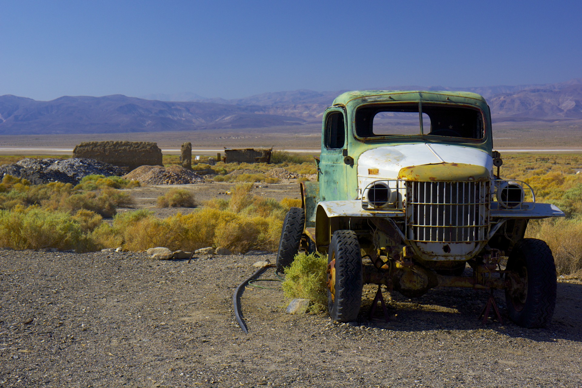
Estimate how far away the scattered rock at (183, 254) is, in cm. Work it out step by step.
Edges: (172, 254), (192, 254)
Physical size ~ 37.2 cm
Size in pixels = 192 - 172 = 20 px
Focal length ~ 520 px
Distance = focal length * physical size / size in pixels = 520 * 37.2 / 20 = 967.2 cm
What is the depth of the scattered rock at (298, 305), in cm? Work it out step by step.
Edges: (287, 306), (309, 306)
Physical size ~ 26.7 cm
Size in pixels = 309 - 287 = 22 px
Distance = focal length * physical size / size in pixels = 520 * 26.7 / 22 = 631.1 cm
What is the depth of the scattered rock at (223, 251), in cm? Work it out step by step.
Edges: (215, 251), (232, 252)
Physical size ~ 35.0 cm
Size in pixels = sqrt((232 - 215)**2 + (252 - 251)**2) = 17 px
Distance = focal length * physical size / size in pixels = 520 * 35.0 / 17 = 1070.6 cm
